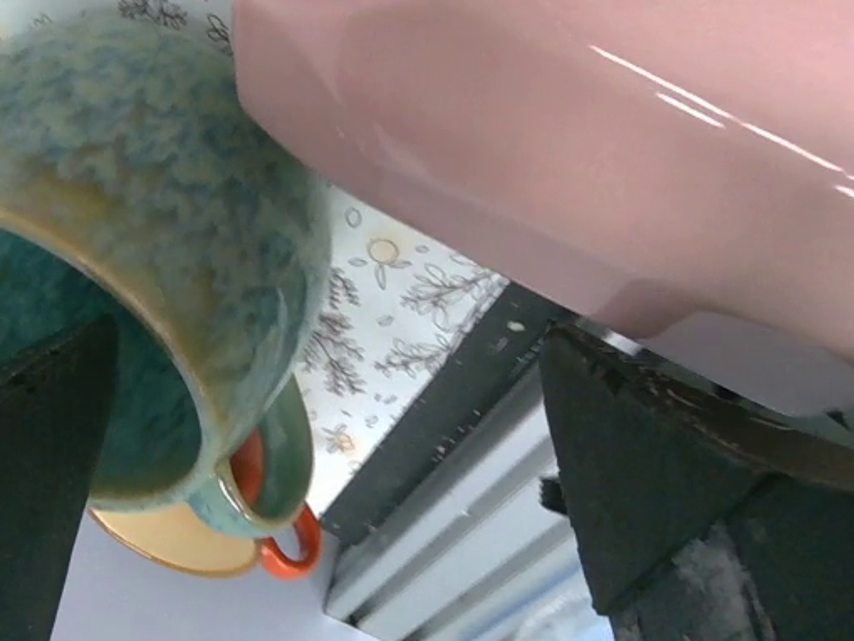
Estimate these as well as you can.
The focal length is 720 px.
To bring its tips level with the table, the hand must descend 6.5 cm.
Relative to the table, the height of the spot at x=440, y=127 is 7.5 cm.
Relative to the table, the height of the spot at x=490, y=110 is 7.6 cm.
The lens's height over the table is 16.7 cm.
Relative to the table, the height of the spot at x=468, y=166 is 7.6 cm.
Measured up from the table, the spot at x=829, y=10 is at 7.4 cm.
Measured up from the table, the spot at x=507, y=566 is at 0.0 cm.
